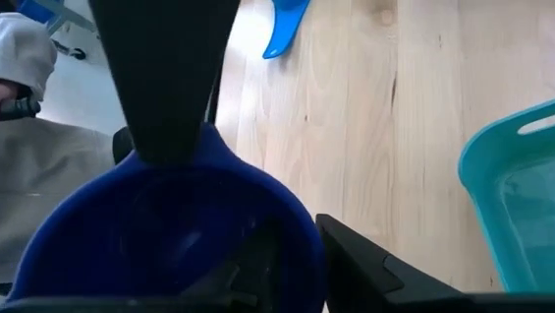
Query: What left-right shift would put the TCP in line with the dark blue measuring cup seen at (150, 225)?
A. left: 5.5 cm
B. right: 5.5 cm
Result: A
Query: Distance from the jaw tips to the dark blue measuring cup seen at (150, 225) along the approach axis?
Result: 0.6 cm.
